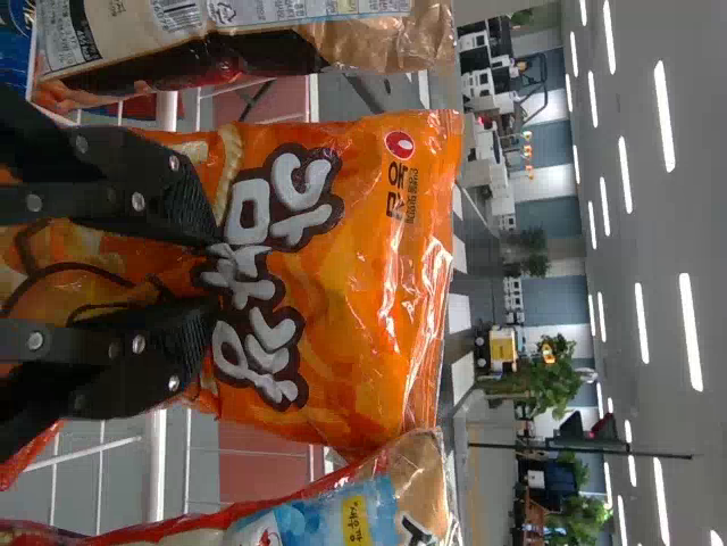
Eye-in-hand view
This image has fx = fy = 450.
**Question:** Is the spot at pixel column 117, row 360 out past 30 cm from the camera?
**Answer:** no

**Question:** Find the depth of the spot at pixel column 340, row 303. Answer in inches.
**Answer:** roughly 5.9 in

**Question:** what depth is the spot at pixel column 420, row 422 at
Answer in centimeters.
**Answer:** roughly 17.2 cm

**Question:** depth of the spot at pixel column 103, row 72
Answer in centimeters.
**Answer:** roughly 19.9 cm

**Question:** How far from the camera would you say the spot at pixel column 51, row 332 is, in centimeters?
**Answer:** roughly 10.2 cm

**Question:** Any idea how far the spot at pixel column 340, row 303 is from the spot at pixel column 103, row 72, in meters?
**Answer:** roughly 0.156 m

